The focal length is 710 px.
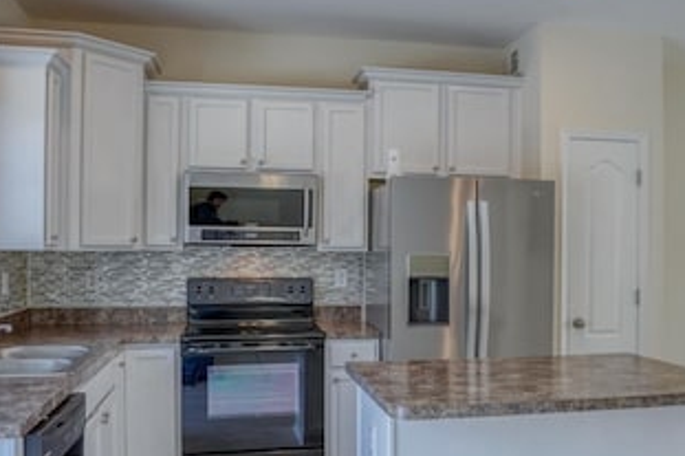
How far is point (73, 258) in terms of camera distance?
4542mm

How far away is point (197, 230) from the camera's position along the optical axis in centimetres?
426

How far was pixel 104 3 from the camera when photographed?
13.9 ft

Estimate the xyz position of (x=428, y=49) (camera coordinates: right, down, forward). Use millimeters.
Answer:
(591, -1200, 4755)

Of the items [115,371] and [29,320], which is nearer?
[115,371]

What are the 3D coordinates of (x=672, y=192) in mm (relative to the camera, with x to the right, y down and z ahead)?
(2410, -257, 4897)

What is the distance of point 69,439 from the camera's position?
8.57 feet

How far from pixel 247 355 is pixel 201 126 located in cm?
137

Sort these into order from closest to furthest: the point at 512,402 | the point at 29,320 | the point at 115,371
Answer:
the point at 512,402, the point at 115,371, the point at 29,320

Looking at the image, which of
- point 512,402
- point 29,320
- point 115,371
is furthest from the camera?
point 29,320

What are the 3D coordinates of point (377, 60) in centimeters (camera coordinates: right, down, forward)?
(25, -111, 476)

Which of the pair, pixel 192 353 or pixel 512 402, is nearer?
pixel 512 402

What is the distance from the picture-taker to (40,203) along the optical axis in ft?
11.4

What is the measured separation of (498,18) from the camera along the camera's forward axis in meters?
4.12

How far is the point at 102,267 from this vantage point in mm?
4553

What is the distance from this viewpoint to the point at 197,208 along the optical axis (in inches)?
168

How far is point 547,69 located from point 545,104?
214mm

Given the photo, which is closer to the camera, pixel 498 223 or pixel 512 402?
pixel 512 402

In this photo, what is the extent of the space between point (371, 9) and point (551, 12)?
3.40ft

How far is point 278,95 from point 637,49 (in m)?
2.24

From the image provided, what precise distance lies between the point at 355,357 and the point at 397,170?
115cm

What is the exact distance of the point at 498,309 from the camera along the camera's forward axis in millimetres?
3911

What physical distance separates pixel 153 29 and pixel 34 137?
1475 millimetres
